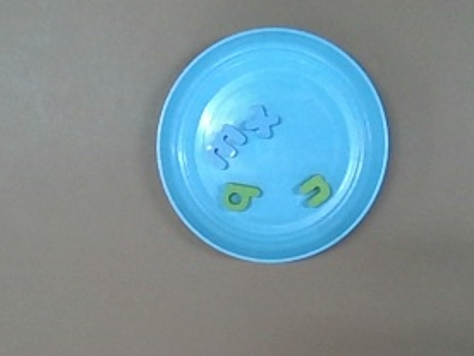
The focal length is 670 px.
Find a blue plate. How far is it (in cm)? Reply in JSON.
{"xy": [346, 98], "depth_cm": 57.7}
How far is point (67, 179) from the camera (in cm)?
61.1
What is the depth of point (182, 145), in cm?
58.9
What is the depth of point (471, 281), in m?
0.615
